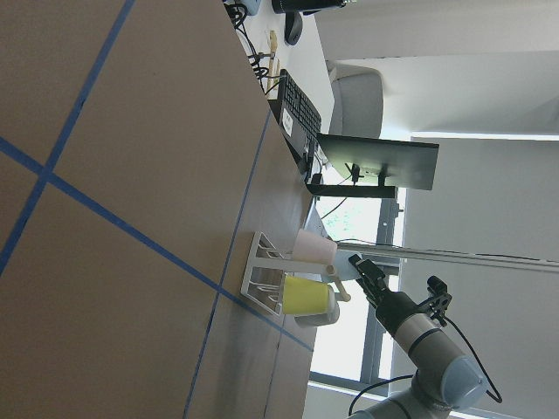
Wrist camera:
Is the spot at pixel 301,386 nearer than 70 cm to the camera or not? Nope.
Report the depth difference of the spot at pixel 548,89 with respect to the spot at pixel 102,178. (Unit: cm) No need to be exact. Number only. 184
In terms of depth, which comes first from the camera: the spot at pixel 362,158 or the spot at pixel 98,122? spot at pixel 98,122
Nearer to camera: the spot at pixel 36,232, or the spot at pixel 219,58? spot at pixel 36,232
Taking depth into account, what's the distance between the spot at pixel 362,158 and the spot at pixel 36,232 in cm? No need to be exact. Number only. 95
